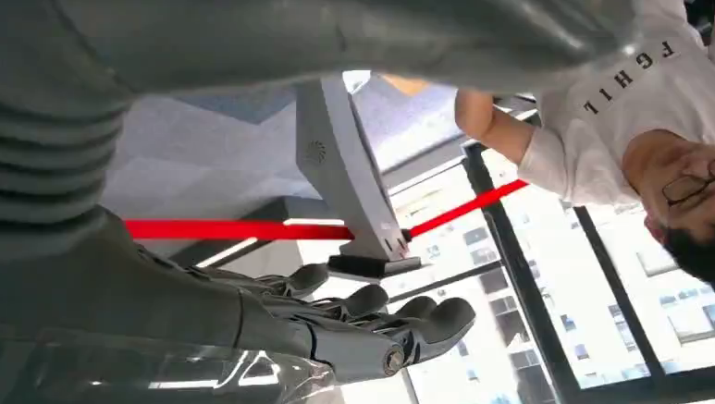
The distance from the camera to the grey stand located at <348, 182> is 1.40 m.
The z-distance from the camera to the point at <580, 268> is 3.04 m.
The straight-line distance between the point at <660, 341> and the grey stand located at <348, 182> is 2.64 m.
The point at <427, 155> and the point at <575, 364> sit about 2.09 m from each other.
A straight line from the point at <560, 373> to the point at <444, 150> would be 2.06 m long.
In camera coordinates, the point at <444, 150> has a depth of 3.66 m.
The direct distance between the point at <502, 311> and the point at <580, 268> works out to 0.78 m.
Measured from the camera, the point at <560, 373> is 2.98 m away.
